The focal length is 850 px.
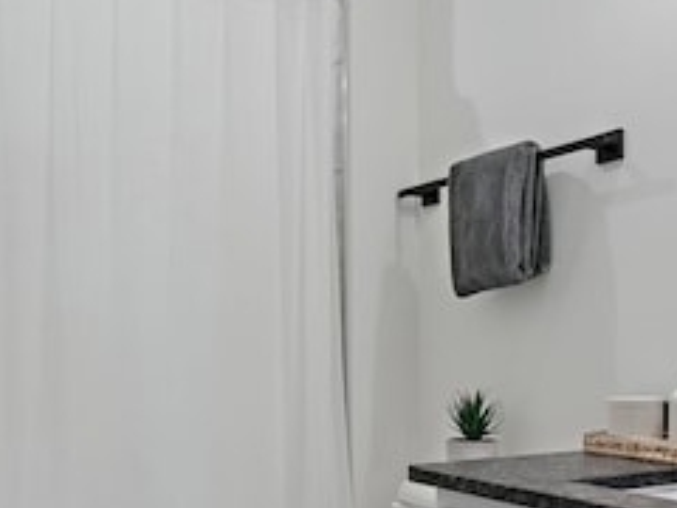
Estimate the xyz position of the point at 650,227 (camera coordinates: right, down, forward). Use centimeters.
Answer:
(65, -5, 180)

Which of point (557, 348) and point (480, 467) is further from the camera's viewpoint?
point (557, 348)

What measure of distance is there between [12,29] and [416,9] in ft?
3.73

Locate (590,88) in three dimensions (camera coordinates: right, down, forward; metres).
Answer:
(0.57, -0.36, 1.98)

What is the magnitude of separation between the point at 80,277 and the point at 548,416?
1.19m

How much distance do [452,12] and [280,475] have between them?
4.47 ft

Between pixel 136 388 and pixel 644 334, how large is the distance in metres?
1.22

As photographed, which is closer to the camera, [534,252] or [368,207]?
[534,252]

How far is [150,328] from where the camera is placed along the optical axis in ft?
7.14

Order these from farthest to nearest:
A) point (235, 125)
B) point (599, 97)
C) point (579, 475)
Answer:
1. point (235, 125)
2. point (599, 97)
3. point (579, 475)

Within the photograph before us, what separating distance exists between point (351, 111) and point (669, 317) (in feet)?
3.66

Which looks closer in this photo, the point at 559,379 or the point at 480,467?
the point at 480,467

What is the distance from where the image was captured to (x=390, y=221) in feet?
8.22

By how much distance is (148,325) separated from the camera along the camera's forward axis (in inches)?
85.5

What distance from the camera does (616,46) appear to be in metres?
1.93

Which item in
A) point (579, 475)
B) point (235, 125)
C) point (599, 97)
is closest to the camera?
point (579, 475)

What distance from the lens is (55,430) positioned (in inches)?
79.9

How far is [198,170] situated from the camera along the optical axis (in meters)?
2.30

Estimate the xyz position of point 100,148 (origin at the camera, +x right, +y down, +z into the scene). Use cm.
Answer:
(-60, -26, 217)

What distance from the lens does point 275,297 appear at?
2346 millimetres

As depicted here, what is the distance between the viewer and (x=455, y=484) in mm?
1396

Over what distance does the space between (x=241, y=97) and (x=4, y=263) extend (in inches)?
31.1

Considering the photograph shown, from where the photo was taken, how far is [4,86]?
6.83 feet
